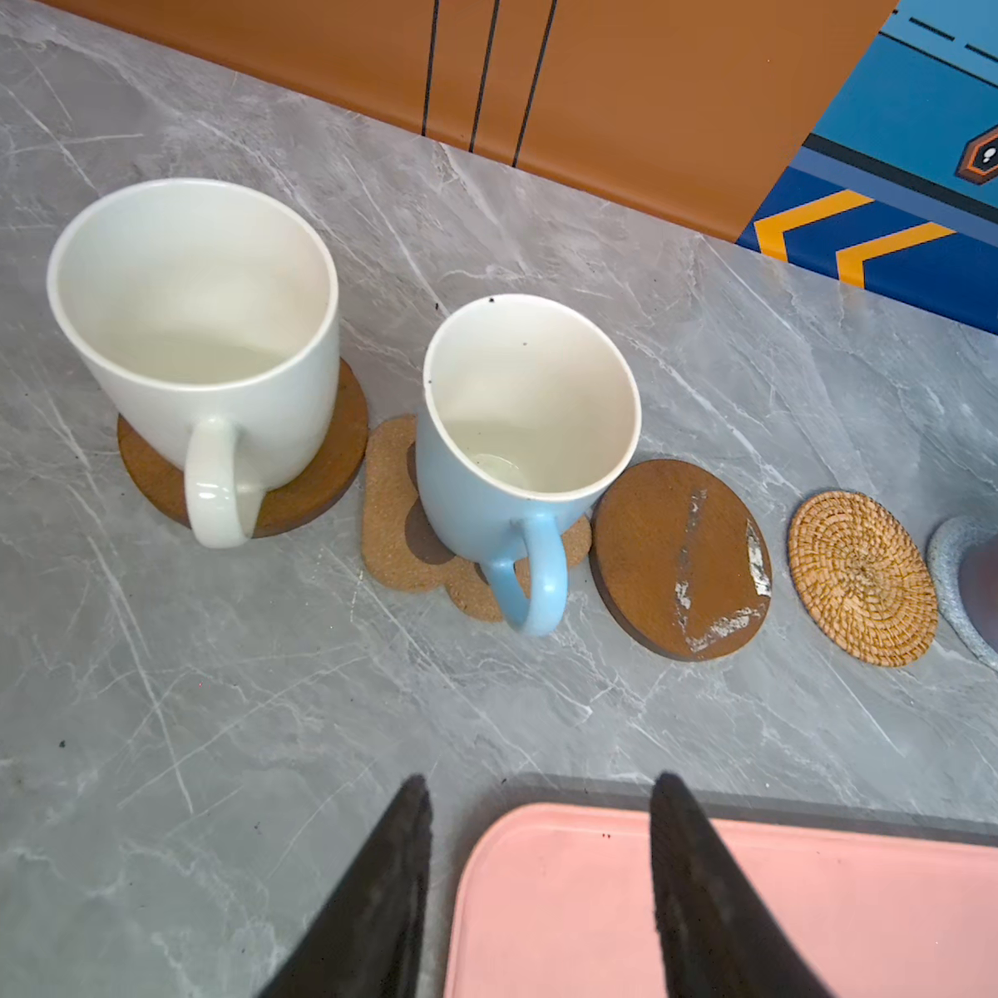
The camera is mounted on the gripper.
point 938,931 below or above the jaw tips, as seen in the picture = Below
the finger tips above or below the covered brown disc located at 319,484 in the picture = Below
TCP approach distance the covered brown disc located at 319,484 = 183 mm
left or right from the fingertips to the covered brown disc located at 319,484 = Left
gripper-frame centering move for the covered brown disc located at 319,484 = 105 mm to the left; 32 mm down
